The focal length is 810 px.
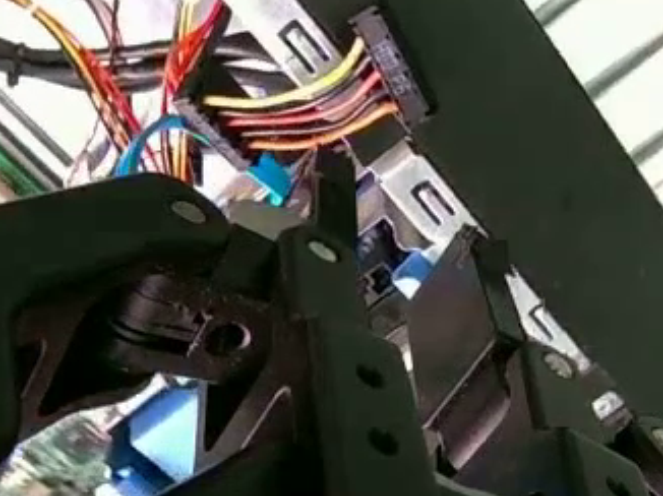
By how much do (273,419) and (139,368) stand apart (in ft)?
0.07

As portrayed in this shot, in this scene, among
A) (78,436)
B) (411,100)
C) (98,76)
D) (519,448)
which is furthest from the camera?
(78,436)

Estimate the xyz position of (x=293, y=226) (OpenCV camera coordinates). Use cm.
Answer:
(-0.6, -0.3, 12.0)

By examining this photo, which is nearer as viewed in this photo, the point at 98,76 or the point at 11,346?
the point at 11,346

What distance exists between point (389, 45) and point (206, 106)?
0.152ft

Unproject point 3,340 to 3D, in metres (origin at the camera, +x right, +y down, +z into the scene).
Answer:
(-0.031, 0.009, 0.075)

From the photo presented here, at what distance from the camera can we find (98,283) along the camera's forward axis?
0.303 feet

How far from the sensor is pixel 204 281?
104 millimetres

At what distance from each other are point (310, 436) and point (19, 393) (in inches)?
1.11

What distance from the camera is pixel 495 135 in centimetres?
18.5

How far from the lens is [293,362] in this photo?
0.09m

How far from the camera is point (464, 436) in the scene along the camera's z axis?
0.411 feet

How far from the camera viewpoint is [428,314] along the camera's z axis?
15.1 centimetres

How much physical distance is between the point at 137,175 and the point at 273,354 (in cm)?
3.2

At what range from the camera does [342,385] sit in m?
0.09

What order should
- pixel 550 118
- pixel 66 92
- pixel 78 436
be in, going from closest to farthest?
pixel 550 118, pixel 66 92, pixel 78 436

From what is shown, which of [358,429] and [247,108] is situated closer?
[358,429]

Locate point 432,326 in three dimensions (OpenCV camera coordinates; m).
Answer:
(0.018, 0.014, 0.146)

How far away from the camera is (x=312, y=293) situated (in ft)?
0.34

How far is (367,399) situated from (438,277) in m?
0.07

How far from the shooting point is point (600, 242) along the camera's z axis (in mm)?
196

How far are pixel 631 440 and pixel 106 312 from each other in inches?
3.02

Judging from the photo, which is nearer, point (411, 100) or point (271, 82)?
point (411, 100)
